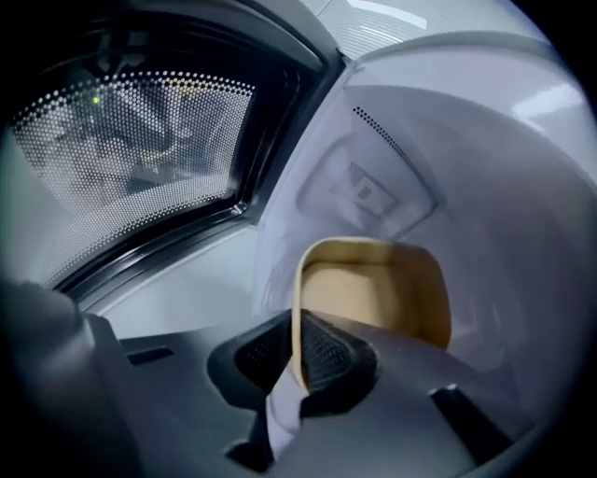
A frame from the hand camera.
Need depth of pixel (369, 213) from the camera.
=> approximately 0.241 metres
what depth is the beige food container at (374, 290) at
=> approximately 0.140 metres
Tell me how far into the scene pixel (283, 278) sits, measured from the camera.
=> approximately 0.169 metres
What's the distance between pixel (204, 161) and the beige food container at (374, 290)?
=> approximately 0.212 metres
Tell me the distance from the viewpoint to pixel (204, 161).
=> approximately 0.101 metres
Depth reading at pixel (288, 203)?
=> approximately 0.194 metres
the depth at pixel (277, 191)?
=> approximately 0.180 metres
